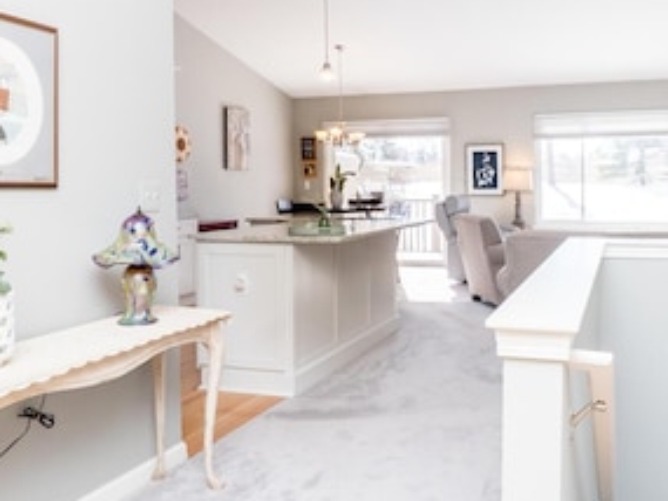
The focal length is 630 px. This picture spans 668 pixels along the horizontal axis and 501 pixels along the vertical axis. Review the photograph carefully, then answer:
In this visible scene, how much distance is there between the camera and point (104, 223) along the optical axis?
8.58ft

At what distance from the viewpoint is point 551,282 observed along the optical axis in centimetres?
161

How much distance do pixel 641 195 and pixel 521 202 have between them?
1.57m

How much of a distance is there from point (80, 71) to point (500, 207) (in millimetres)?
6554

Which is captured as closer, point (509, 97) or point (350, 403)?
point (350, 403)

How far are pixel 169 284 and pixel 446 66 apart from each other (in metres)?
5.53

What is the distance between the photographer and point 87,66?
249 cm

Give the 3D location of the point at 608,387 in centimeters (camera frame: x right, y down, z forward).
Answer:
(55, 27, 122)

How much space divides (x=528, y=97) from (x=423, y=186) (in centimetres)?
195

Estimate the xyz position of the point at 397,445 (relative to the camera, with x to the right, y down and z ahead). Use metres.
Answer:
(0.32, 0.89, 3.03)

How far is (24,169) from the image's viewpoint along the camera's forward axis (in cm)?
228

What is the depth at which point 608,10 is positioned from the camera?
556cm

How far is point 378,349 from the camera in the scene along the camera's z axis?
4756 millimetres

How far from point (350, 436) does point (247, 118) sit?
5741 mm

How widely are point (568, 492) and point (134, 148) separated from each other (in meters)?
2.14

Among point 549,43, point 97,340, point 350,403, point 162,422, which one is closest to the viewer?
point 97,340

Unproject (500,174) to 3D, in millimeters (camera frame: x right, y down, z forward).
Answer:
(2264, -1033, 8141)

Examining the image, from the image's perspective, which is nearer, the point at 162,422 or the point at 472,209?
the point at 162,422

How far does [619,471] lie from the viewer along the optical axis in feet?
8.26

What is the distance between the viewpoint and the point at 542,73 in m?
7.42

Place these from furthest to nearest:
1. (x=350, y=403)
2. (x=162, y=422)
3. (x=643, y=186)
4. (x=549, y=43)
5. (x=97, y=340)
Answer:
(x=643, y=186), (x=549, y=43), (x=350, y=403), (x=162, y=422), (x=97, y=340)

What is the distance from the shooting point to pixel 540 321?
44.5 inches

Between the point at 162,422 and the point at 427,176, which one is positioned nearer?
the point at 162,422
